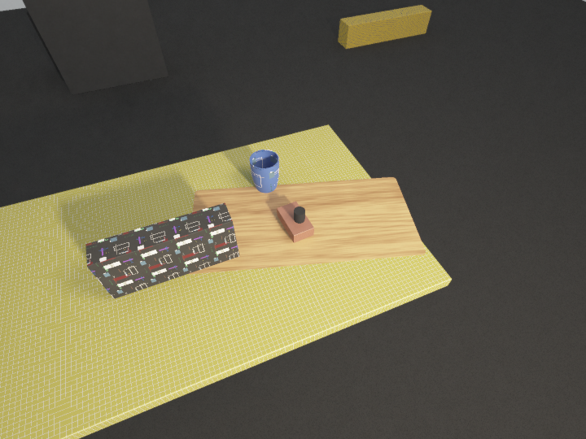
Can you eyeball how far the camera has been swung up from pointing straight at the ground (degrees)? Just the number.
40
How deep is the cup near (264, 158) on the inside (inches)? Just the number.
3
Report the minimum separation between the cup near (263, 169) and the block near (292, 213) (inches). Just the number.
3
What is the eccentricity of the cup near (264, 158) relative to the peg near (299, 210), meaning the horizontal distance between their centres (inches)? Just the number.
6
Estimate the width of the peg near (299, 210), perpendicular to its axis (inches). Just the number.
1
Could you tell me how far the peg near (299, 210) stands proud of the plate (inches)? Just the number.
1
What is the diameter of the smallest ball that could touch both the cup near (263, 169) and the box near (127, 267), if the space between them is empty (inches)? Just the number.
5
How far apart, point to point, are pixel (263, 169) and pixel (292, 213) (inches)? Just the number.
5
